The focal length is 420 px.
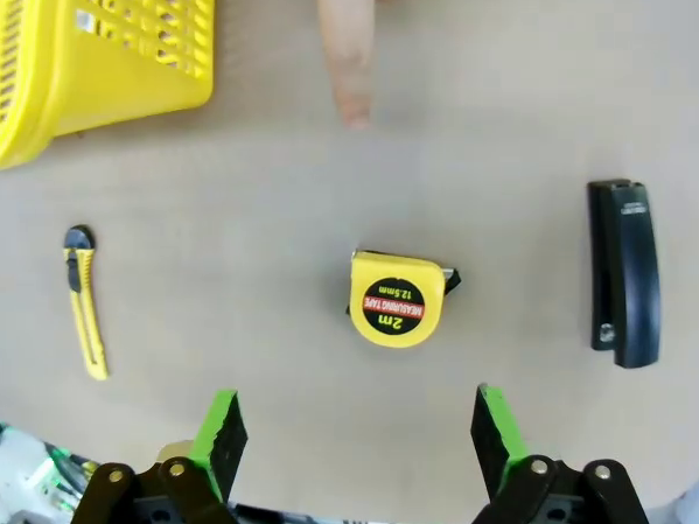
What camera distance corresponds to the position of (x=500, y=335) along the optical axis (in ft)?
0.914

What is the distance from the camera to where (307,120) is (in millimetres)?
264

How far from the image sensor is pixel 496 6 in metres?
0.226

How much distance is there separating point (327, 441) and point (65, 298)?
0.273 meters

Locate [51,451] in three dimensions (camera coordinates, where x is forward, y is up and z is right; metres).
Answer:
(0.587, -0.347, -0.552)

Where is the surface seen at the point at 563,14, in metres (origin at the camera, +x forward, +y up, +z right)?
(0.219, 0.163, 0.140)

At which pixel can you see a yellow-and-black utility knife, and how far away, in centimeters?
(86, 316), 32.2 centimeters

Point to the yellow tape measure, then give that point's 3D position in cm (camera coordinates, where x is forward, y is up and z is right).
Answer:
(397,298), at (26.0, -2.2, 3.0)

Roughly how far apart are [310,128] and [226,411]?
0.196 metres

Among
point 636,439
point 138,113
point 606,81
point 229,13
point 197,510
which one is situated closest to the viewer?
point 197,510

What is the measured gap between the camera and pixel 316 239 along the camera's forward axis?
0.283m

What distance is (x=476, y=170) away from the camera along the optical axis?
0.255m

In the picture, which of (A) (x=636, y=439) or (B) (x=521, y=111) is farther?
(A) (x=636, y=439)

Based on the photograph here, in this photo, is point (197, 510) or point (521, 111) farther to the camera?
point (521, 111)

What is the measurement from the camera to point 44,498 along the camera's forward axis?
55.3 cm

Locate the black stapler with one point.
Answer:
(622, 272)

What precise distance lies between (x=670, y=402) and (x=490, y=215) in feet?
0.763

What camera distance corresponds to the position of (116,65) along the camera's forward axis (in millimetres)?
140

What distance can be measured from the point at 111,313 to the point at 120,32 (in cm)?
26.3

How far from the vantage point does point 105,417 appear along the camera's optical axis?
0.364 meters
